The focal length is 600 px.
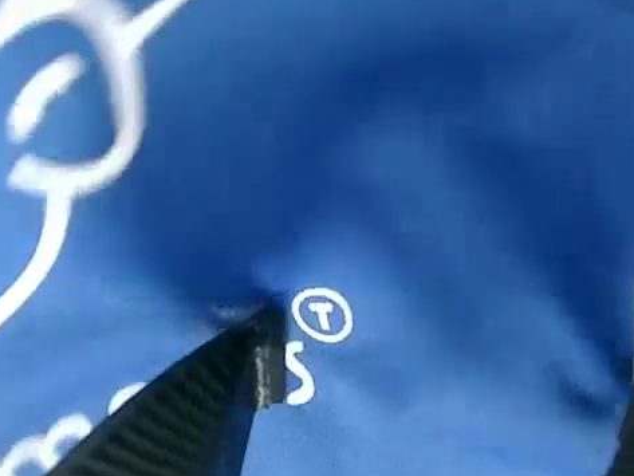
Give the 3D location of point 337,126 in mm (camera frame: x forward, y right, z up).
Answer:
(110, 4, 20)

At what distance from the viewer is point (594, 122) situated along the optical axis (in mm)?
106

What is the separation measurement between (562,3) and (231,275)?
0.258 ft

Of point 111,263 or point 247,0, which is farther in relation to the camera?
point 111,263

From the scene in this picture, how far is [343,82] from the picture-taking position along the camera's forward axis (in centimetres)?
10.6

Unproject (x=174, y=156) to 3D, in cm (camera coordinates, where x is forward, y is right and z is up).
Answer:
(11.5, -2.7, 1.5)

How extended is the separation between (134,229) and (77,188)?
0.044 feet

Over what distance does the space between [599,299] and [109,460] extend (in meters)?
0.093

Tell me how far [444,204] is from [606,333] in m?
0.044

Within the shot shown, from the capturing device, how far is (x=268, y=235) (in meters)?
0.120

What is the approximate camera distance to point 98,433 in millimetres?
92

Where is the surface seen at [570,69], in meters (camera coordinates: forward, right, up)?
(0.103, 0.044, 0.029)

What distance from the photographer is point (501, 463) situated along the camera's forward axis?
13.5 cm

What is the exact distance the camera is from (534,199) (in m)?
0.112

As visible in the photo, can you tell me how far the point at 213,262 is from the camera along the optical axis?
123 mm

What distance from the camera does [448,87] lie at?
106 mm

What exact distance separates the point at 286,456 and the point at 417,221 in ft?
0.207

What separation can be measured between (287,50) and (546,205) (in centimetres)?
5.5

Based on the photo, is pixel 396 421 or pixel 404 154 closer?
pixel 404 154

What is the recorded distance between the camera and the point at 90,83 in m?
0.111

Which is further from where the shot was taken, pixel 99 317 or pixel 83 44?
pixel 99 317
